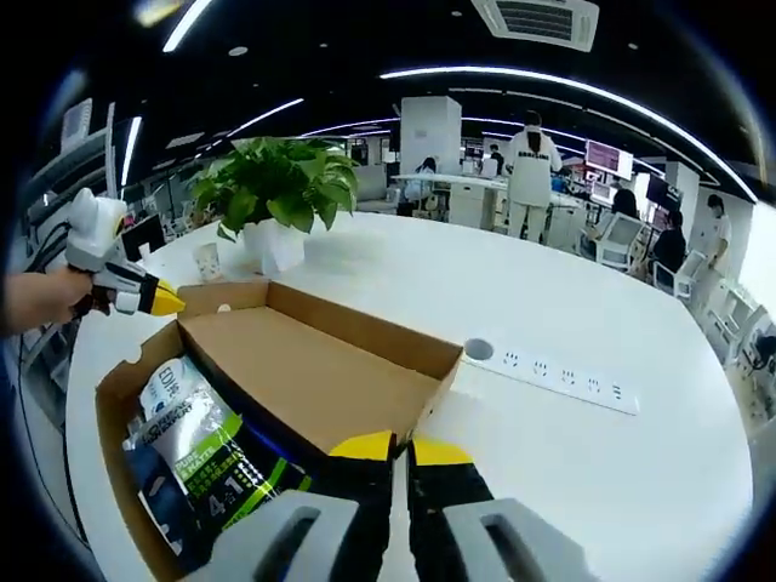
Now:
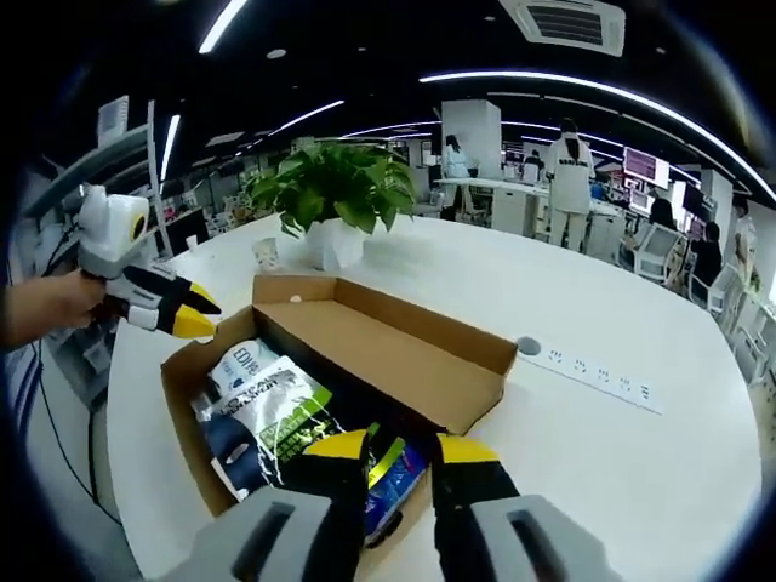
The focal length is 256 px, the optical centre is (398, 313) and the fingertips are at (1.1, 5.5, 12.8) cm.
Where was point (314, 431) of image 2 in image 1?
[224, 464]
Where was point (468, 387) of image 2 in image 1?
[404, 398]
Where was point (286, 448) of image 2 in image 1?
[198, 482]
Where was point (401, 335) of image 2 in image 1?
[336, 342]
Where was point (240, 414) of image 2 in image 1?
[158, 443]
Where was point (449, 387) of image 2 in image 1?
[380, 399]
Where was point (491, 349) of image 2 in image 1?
[433, 354]
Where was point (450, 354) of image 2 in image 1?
[387, 361]
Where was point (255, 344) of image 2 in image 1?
[179, 363]
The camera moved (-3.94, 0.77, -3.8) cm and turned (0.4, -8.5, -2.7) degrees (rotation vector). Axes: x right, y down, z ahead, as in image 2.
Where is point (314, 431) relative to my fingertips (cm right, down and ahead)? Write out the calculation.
In image 1: (224, 464)
Lens distortion: too large to triangulate
Depth ~ 17.5 cm
Right of the camera ~ -6.5 cm
Down from the camera ~ 9.1 cm
Offset = (right, down, depth) - fingertips = (-6.5, 9.1, 17.5) - (1.1, 5.5, 12.8) = (-7.6, 3.6, 4.7) cm
Is that point where the fingertips would close? no
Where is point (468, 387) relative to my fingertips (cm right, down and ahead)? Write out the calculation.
In image 1: (404, 398)
Lens distortion: too large to triangulate
Depth ~ 22.8 cm
Right of the camera ~ 6.6 cm
Down from the camera ~ 7.0 cm
Offset = (right, down, depth) - fingertips = (6.6, 7.0, 22.8) - (1.1, 5.5, 12.8) = (5.5, 1.5, 10.0) cm
Is that point where the fingertips would close? no
